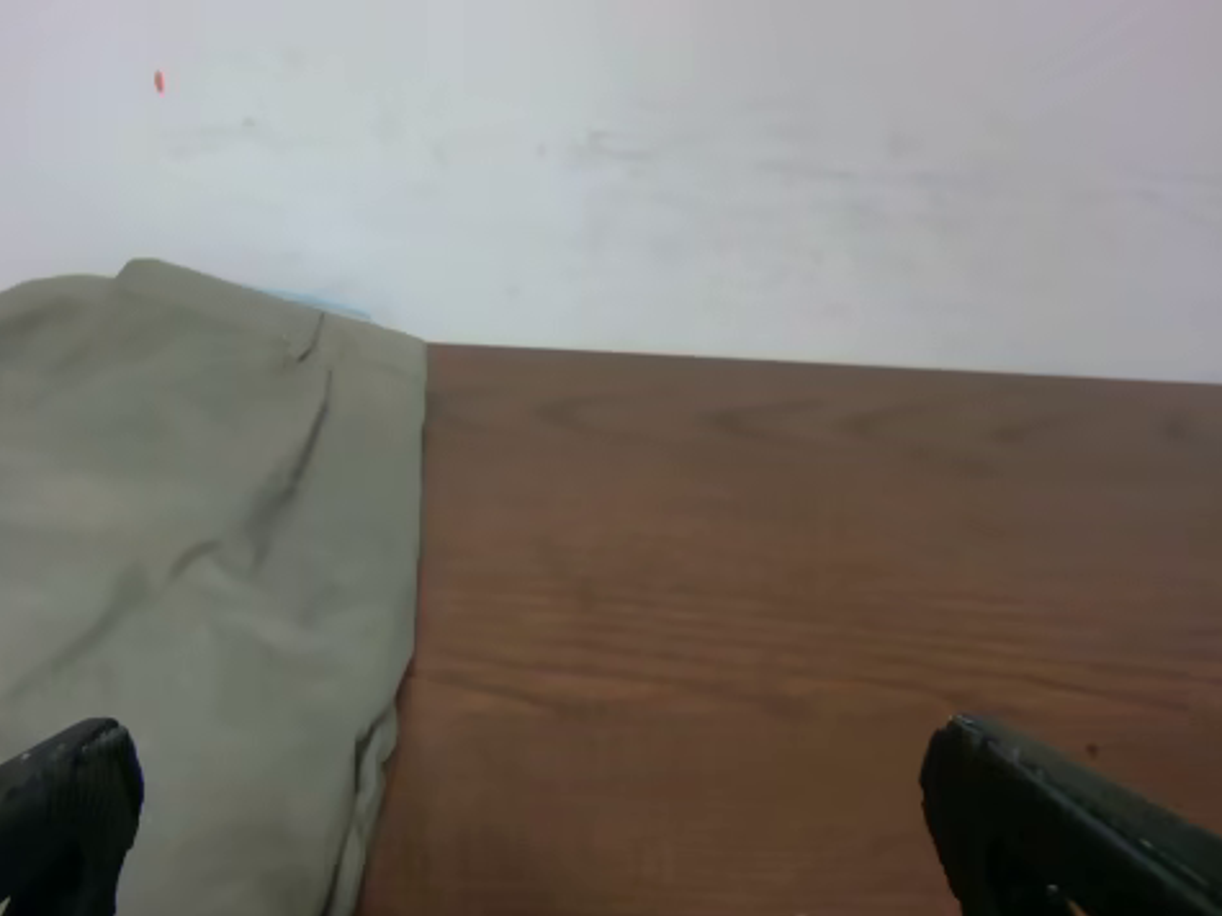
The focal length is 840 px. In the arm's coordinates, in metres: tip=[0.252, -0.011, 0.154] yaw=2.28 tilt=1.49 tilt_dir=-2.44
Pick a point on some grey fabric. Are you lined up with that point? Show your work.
Grey fabric: at (81, 528)
Going straight down, the gripper lands: below the picture
Error right in the picture ≈ -0.164 m
Error up in the picture ≈ 0.193 m
Picture right, in the arm's axes = (cos(yaw), sin(yaw)) = (cos(2.28), sin(2.28)) = (-0.651, 0.759)
Picture up, in the arm's axes = (-sin(yaw), cos(yaw)) = (-0.759, -0.651)
Move = error right * picture right + error up * picture up = -0.164 * (-0.651, 0.759) + 0.193 * (-0.759, -0.651) = (-0.040, -0.250) m
Target = tip + move = (0.252, -0.011) + (-0.040, -0.250) = (0.212, -0.261) m
Length of the move = sqrt((-0.040)^2 + (-0.250)^2) = 0.253 m
Lined up (within 0.02 m)? 0.253 >= 0.02, so no
